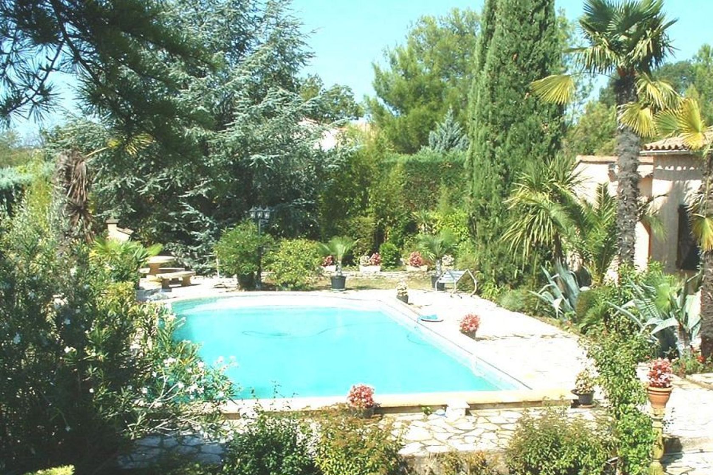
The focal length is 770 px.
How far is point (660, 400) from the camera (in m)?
7.26
